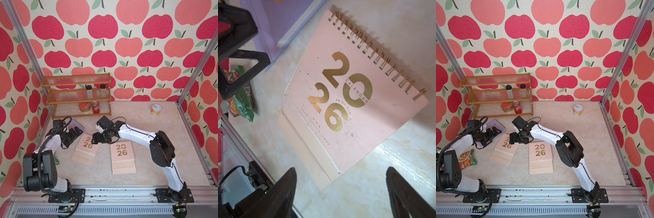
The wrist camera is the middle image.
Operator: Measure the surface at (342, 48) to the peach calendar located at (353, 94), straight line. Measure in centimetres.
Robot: 5.8 cm
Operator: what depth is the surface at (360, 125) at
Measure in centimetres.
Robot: 15.7 cm
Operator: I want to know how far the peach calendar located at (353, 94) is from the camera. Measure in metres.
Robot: 0.155 m
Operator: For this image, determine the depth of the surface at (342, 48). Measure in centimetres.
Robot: 15.5 cm
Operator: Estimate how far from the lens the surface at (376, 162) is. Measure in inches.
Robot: 6.0 in
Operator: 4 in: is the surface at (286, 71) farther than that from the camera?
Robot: yes
